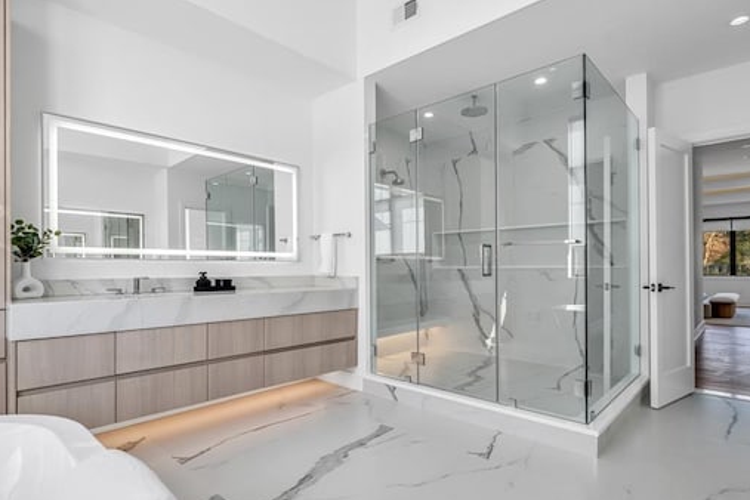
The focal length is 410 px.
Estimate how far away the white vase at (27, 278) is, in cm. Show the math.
Edge pixels: (28, 261), (28, 299)
Real size ≈ 20.6 cm
Size in pixels = 299 − 261 = 38 px
Distance = focal length × real size / size in pixels = 410 × 20.6 / 38 = 222.3 cm
